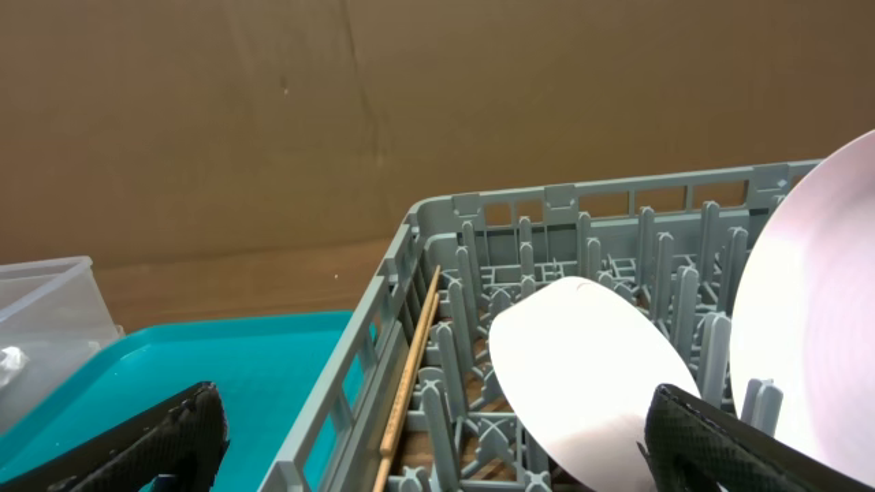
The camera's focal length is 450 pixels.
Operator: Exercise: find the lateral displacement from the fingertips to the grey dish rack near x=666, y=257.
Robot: It's 185 mm to the right.
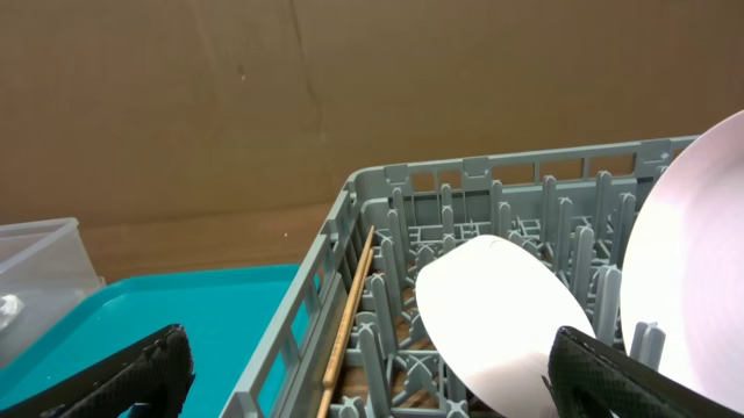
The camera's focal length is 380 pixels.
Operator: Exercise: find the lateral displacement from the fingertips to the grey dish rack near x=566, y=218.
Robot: It's 187 mm to the right.
